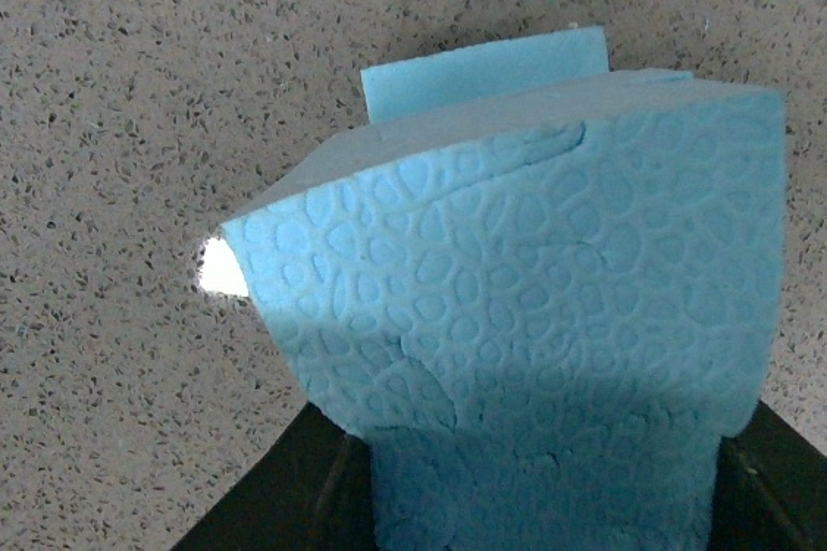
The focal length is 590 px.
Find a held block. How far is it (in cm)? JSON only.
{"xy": [553, 303], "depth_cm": 6.5}
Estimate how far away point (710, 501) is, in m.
0.075
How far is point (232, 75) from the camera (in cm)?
18.3
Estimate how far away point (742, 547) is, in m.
0.069
